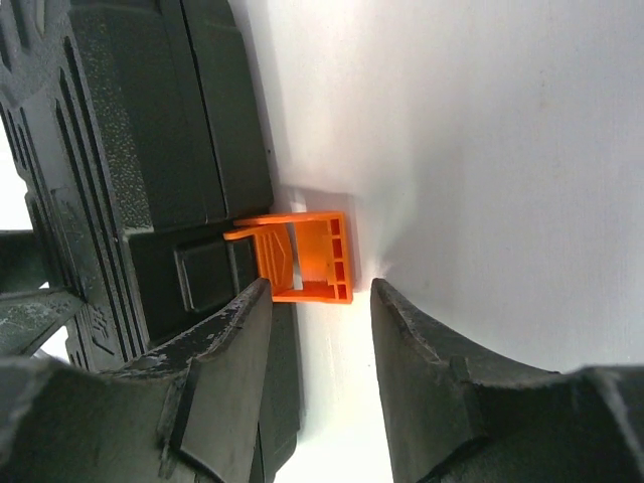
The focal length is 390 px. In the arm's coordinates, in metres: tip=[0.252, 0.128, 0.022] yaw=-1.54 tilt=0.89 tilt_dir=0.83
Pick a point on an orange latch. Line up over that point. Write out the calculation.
Orange latch: at (320, 231)
Where the gripper would land: (335, 278)
Gap right in the picture ~ -0.009 m
Gap up in the picture ~ 0.017 m
Picture right, in the arm's axes = (cos(yaw), sin(yaw)) = (cos(-1.54), sin(-1.54)) = (0.031, -1.000)
Picture up, in the arm's axes = (-sin(yaw), cos(yaw)) = (1.000, 0.031)
Move = gap right * picture right + gap up * picture up = -0.009 * (0.031, -1.000) + 0.017 * (1.000, 0.031) = (0.017, 0.010) m
New position = tip + move = (0.252, 0.128) + (0.017, 0.010) = (0.269, 0.138) m
Distance to move = sqrt(0.017**2 + 0.010**2) = 0.01972 m
Lined up before the move (within 0.02 m)? 0.01972 < 0.02, so yes
